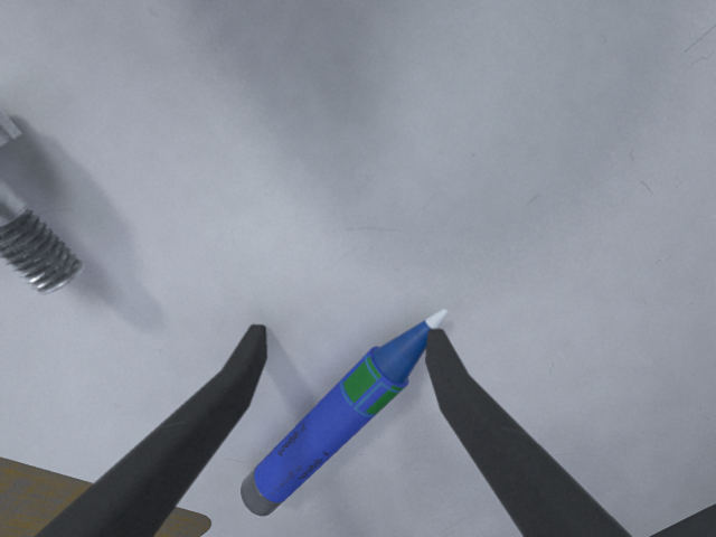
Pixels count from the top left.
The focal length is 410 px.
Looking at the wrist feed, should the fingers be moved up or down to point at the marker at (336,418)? Down
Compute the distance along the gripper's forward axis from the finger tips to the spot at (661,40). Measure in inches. 0.2 inches
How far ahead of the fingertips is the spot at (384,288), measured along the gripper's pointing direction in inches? 0.3 inches
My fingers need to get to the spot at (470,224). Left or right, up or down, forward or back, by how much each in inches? 1.6 inches right, then 1.5 inches up, then 0.3 inches forward
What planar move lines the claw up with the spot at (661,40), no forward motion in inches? 3.4 inches right, then 3.6 inches up
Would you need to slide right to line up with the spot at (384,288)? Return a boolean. True
